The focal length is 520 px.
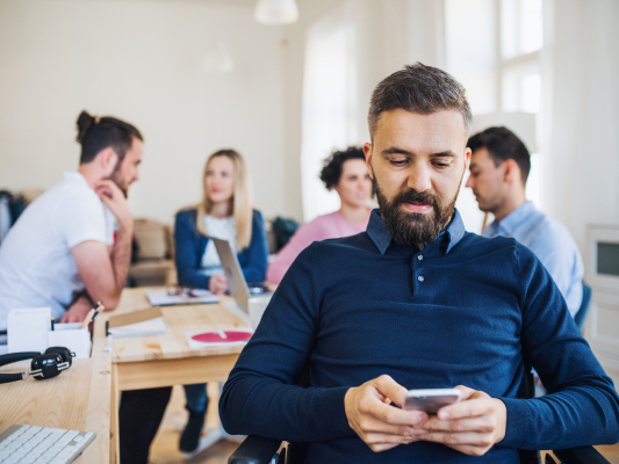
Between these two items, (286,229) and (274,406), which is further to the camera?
(286,229)

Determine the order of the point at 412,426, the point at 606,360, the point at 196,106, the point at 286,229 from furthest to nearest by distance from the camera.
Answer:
the point at 196,106, the point at 286,229, the point at 606,360, the point at 412,426

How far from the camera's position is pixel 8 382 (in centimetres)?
121

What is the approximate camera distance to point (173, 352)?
5.02ft

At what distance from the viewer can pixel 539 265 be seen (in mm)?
1122

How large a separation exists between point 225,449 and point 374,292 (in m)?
1.78

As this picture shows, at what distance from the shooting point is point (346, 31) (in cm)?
488

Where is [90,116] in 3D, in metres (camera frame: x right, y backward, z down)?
(-0.92, -2.18, -0.48)

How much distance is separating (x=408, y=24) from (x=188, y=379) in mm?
3080

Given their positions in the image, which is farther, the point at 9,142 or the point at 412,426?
the point at 9,142

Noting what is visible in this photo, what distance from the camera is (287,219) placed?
5.67 meters

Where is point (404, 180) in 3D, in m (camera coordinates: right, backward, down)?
(0.21, -1.13, -0.11)

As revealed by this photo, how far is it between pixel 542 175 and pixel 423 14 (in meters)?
1.48

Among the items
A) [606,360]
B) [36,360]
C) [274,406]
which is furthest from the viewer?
[606,360]

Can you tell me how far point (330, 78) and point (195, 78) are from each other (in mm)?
2016

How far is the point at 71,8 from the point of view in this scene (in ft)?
20.1

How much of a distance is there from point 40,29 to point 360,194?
5.27 metres

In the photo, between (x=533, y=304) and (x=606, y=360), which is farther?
(x=606, y=360)

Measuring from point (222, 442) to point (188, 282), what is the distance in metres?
0.82

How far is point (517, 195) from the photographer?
2130 mm

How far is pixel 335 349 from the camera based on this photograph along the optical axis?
1088 millimetres

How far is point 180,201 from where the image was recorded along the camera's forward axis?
21.5 feet

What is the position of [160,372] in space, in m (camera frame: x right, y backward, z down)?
(-0.44, -1.56, 0.42)
